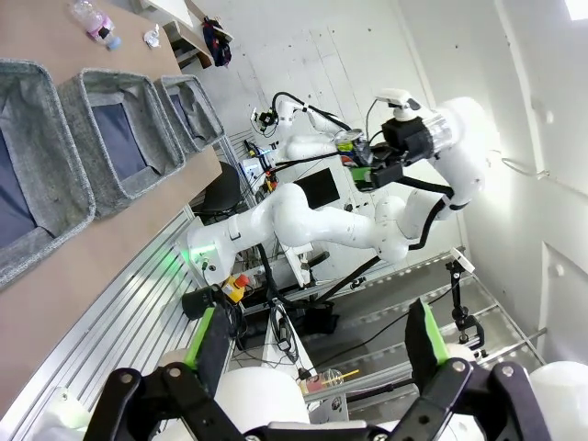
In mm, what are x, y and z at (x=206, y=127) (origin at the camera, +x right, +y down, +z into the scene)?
(-286, -313, 999)

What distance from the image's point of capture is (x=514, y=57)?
163.3 centimetres

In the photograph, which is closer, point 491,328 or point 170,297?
point 170,297

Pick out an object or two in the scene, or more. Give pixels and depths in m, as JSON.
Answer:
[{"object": "bottle", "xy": [96, 16], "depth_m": 0.505}, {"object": "baskets", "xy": [58, 148], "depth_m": 0.330}]

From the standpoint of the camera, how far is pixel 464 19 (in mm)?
1974

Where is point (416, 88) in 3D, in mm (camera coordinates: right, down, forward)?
(1336, -1528, 3331)

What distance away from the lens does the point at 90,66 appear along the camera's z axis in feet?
1.726

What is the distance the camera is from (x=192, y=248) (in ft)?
3.288

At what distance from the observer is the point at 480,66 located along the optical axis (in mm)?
2091

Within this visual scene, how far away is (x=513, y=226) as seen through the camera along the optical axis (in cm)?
255.4

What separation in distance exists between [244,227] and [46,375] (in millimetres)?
702

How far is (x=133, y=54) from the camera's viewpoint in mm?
724

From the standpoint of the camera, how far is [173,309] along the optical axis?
0.828m

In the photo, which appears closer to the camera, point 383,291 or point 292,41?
point 292,41

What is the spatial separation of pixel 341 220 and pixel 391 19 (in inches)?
125.83

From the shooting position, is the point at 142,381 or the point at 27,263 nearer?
the point at 142,381

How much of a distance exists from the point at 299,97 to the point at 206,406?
3650mm

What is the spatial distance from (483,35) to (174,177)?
2331 mm
